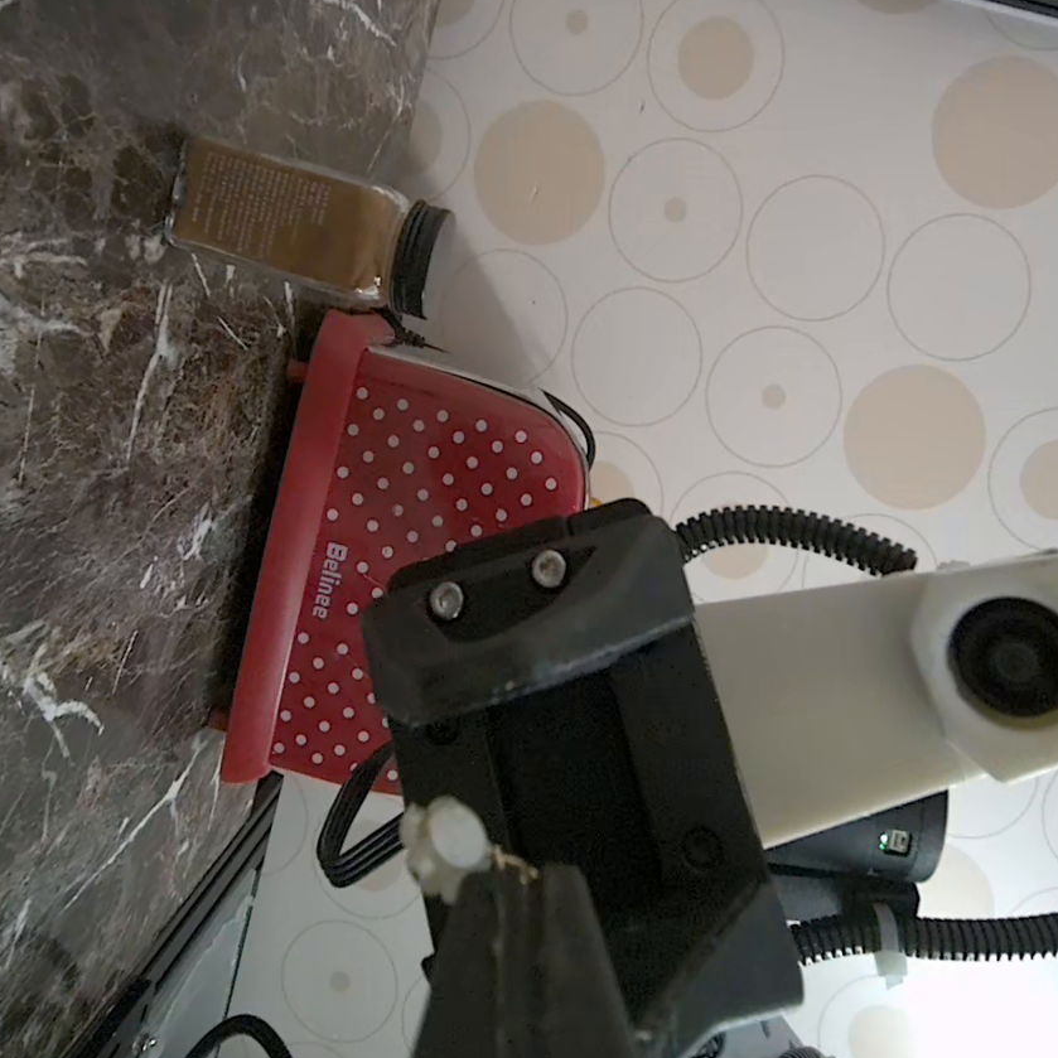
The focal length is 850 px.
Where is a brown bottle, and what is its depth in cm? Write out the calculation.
Position in the image: (336, 233)
Endpoints: (178, 188), (428, 266)
Size in pixels = sqrt((428 - 178)^2 + (266 - 188)^2) = 262 px
Real size: about 10.2 cm
Distance from the camera = focal length * real size / size in pixels = 850 * 10.2 / 262 = 33.1 cm
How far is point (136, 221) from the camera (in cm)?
31.2
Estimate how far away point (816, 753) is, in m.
0.170
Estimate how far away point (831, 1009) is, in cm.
70.2
